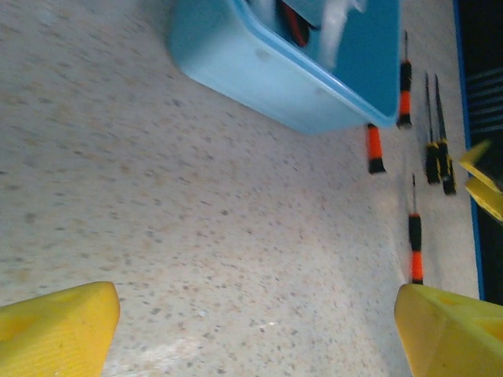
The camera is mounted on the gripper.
- the case along-axis offset from the fingertips: 0.111 m
- the orange-and-black screwdrivers along-axis offset from the fingertips: 0.228 m
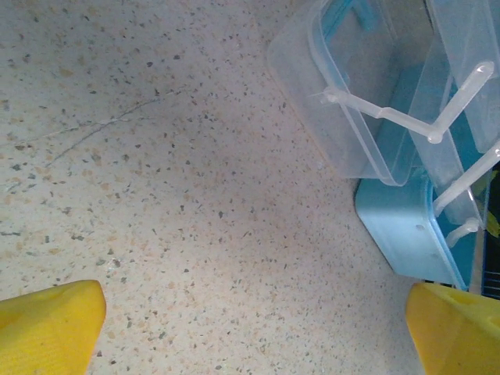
- the case seen at 402,226 along-axis offset from the fingertips: 0.165 m
